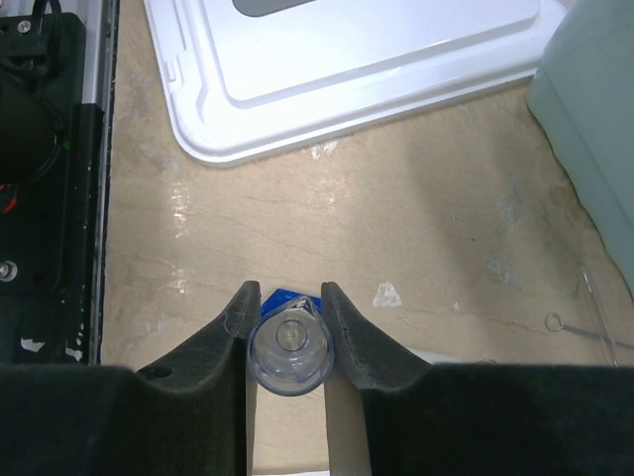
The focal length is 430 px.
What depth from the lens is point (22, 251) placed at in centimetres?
25.8

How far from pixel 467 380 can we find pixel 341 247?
0.236 meters

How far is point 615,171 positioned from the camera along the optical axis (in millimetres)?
224

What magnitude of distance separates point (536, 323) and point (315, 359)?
0.662ft

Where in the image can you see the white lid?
(344, 70)

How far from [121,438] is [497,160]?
28.5 centimetres

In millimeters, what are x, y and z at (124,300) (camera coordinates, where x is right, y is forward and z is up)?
(-123, 268, -40)

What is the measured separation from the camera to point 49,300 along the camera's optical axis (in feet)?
0.848

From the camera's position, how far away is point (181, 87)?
280 mm

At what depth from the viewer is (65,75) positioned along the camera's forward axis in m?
0.289

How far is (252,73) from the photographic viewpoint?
0.920 feet

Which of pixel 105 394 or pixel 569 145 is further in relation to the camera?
pixel 569 145

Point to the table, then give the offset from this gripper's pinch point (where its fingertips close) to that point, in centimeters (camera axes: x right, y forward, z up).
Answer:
(382, 227), offset (5.0, 12.4, 2.4)

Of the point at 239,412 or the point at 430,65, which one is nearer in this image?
the point at 239,412

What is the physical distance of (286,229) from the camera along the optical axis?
10.80 inches

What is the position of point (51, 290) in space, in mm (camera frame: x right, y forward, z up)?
(-163, 253, -32)

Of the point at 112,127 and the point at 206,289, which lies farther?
the point at 112,127

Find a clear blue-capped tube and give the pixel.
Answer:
(290, 348)

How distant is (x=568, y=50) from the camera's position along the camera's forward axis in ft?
0.722

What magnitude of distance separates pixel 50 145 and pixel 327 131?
0.176 metres
